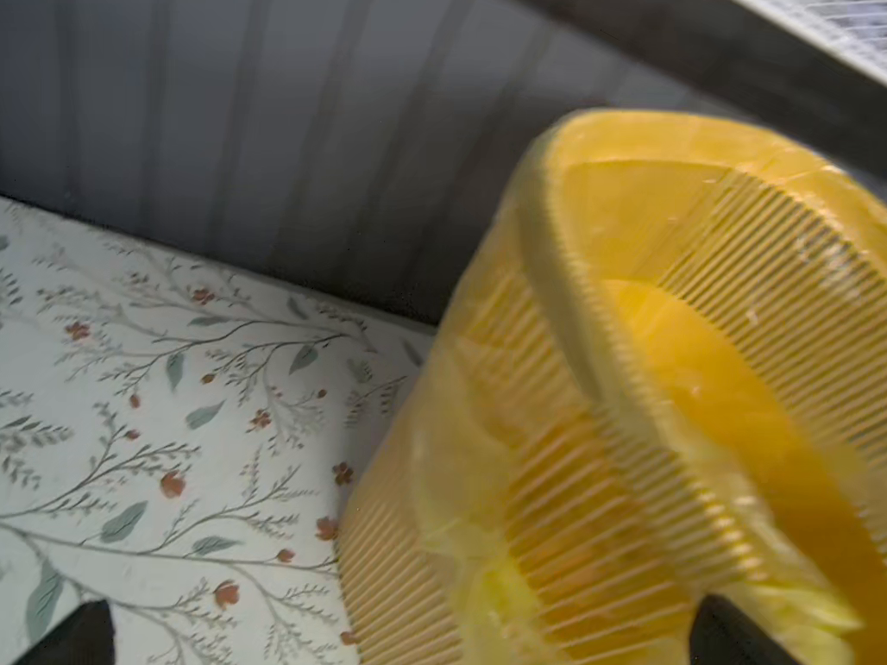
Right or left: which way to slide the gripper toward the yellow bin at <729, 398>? right
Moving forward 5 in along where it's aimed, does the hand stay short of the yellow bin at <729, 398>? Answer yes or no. yes
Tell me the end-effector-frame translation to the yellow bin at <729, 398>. right: 8.2 in, down: 4.9 in and forward: 9.2 in
